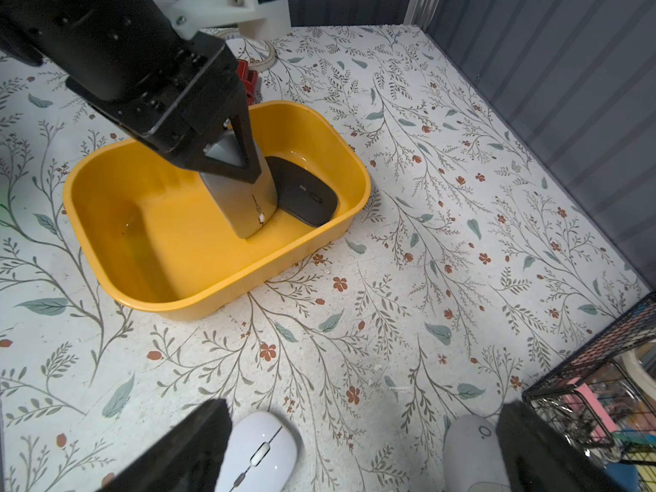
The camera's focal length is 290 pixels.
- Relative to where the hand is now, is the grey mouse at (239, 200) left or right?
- left
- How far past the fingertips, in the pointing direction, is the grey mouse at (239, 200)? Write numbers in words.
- nineteen centimetres
